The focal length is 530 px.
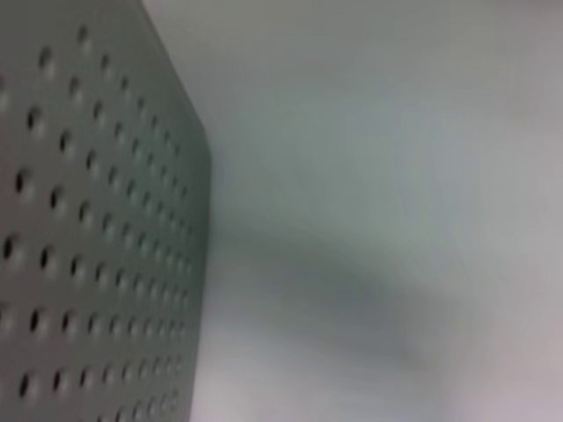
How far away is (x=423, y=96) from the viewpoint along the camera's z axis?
215 millimetres

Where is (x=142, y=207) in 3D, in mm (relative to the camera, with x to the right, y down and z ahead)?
(-32, -2, 130)

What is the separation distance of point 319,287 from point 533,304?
0.076 metres

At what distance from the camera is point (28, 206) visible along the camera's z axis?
83 millimetres

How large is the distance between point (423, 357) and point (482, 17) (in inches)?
5.41

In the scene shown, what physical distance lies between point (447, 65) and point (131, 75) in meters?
0.142

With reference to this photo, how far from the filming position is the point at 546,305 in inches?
7.62

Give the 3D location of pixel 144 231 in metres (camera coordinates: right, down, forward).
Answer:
(-0.032, 0.004, 0.132)

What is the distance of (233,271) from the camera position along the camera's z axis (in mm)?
207

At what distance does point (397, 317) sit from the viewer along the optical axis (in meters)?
0.198

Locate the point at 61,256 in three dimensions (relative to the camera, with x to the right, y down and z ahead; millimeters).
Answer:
(-37, 7, 94)

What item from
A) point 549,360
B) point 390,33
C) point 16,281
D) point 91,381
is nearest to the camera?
point 16,281

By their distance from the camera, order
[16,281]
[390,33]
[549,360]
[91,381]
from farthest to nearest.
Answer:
[390,33], [549,360], [91,381], [16,281]

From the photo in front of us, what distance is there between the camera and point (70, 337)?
98 mm

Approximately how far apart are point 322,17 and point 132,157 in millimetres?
135

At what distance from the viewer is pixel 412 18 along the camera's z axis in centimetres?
22.2

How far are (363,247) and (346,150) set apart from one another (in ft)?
0.129

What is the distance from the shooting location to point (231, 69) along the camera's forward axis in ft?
0.741

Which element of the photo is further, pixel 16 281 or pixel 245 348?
pixel 245 348

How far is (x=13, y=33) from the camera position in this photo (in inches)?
3.03

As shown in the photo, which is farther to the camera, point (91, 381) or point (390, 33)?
point (390, 33)

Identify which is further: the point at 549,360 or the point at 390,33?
the point at 390,33

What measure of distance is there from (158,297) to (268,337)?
0.067 metres
